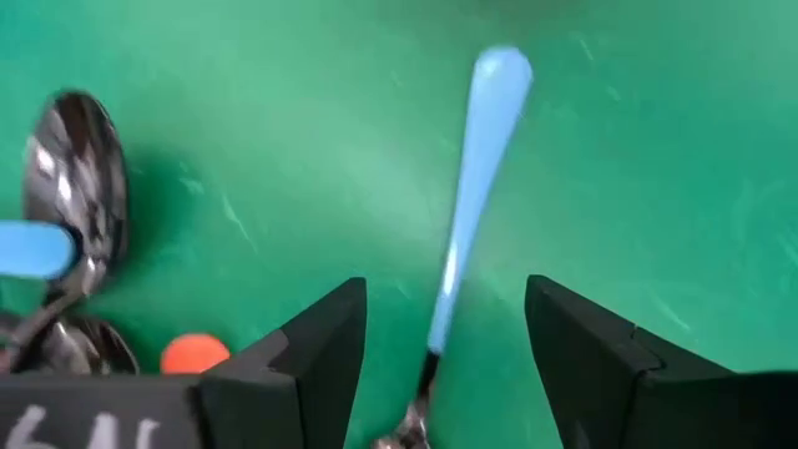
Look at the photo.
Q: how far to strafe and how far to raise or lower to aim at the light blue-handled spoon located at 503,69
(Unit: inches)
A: right by 1.0 in; up by 2.3 in
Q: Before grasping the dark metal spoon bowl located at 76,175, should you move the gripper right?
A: no
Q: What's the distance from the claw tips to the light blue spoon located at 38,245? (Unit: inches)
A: 5.0 in
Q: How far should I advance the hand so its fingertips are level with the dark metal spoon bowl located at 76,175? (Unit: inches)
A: 0.8 in
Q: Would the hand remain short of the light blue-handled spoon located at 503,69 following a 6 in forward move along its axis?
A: no
